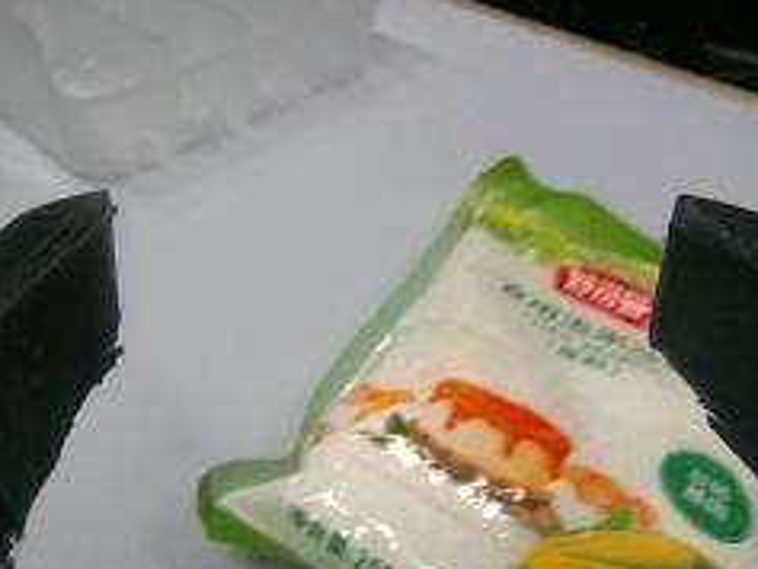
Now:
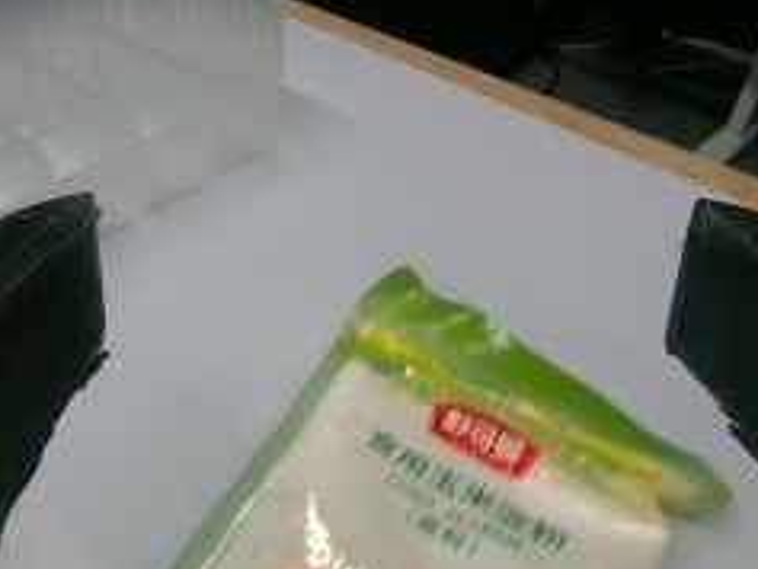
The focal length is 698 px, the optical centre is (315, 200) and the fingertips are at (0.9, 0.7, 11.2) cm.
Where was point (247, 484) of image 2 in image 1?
[391, 314]
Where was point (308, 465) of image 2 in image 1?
[449, 299]
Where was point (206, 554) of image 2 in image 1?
[360, 364]
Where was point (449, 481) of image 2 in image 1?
[580, 325]
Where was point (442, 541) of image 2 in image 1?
[584, 365]
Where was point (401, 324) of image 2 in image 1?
[515, 205]
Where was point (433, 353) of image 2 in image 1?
[551, 226]
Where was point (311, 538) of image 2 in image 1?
[464, 353]
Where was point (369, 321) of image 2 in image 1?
[485, 198]
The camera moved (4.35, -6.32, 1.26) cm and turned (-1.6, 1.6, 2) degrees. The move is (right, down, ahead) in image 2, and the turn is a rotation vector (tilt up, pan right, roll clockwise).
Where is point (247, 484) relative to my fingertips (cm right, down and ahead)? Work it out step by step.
Match in image 1: (391, 314)
Lens distortion: small
Without the rotation = (391, 314) rotated by (1.6, -1.6, -2) degrees = (375, 291)
Disparity in y = 291 - 484 = -193 px
Pixels from centre = 291 - 200 = 91 px
Depth = (focal length * move down - pixels from centre * move ahead) / disparity = (698 * (-6.32) - 91 * 1.26) / (-193) = (-4411.36 - 114.66) / (-193) = -4526.02 / (-193) = 23.5 cm
Right of the camera = (x - centre x) * depth / focal length = (247 - 315) * 23.5 / 698 = -2.3 cm
Down from the camera = (y - centre y) * depth / focal length = (484 - 200) * 23.5 / 698 = 9.6 cm
Offset = (right, down, depth) - fingertips = (-2.3, 9.6, 23.5) - (0.9, 0.7, 11.2) = (-3.2, 8.9, 12.3) cm
If I closed now, would that point be between the fingertips? no
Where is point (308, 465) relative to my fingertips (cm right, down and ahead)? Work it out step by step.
Match in image 1: (449, 299)
Lens distortion: small
Without the rotation = (449, 299) rotated by (1.6, -1.6, -2) degrees = (431, 274)
Disparity in y = 274 - 465 = -191 px
Pixels from centre = 274 - 200 = 74 px
Depth = (focal length * move down - pixels from centre * move ahead) / disparity = (698 * (-6.32) - 74 * 1.26) / (-191) = (-4411.36 - 93.24) / (-191) = -4504.6 / (-191) = 23.6 cm
Right of the camera = (x - centre x) * depth / focal length = (308 - 315) * 23.6 / 698 = -0.2 cm
Down from the camera = (y - centre y) * depth / focal length = (465 - 200) * 23.6 / 698 = 9.0 cm
Offset = (right, down, depth) - fingertips = (-0.2, 9.0, 23.6) - (0.9, 0.7, 11.2) = (-1.1, 8.3, 12.4) cm
If I closed now, would that point be between the fingertips? no
